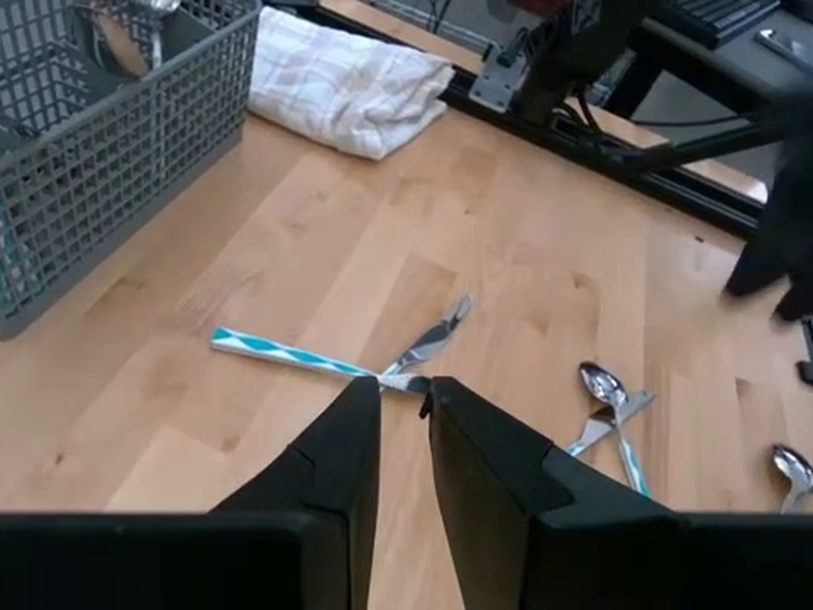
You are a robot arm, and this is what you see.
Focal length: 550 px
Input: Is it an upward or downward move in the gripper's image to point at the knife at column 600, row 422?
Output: Down
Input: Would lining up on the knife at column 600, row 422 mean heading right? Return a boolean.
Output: True
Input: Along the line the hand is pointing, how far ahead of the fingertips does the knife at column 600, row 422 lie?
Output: ~0.284 m
